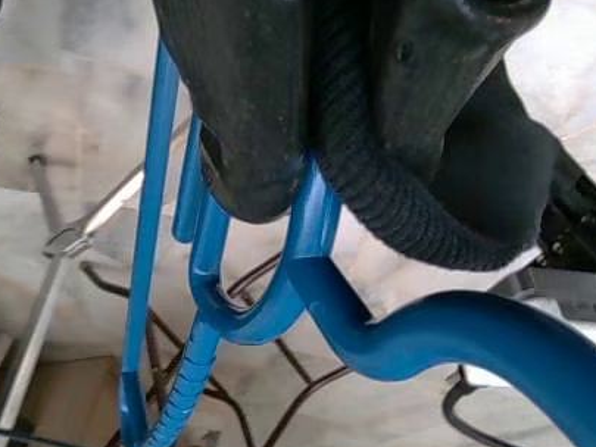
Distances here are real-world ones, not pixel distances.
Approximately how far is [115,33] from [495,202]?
101.5 centimetres

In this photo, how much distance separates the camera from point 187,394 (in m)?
0.156

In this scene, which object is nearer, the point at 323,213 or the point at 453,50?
the point at 453,50

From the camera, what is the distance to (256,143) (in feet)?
0.230

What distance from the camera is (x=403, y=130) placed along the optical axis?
67 mm

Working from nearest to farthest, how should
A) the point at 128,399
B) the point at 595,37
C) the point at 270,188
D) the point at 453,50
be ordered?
the point at 453,50 → the point at 270,188 → the point at 128,399 → the point at 595,37

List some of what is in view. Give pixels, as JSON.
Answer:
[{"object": "blue hanger", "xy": [479, 344]}]

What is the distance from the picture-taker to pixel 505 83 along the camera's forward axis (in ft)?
0.340

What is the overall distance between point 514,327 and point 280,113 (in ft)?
0.117

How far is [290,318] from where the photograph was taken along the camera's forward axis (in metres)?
0.100

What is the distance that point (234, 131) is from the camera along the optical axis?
6.9 cm

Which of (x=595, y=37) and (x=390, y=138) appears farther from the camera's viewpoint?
(x=595, y=37)

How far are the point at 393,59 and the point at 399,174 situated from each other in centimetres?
1.5

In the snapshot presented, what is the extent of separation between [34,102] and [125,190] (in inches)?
13.80

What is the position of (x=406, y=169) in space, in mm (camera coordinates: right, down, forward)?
(13, -6, 71)

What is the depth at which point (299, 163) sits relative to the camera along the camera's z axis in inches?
2.97

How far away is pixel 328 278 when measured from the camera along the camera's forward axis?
0.088 m

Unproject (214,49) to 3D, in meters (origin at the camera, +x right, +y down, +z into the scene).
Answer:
(-0.009, -0.018, 0.060)
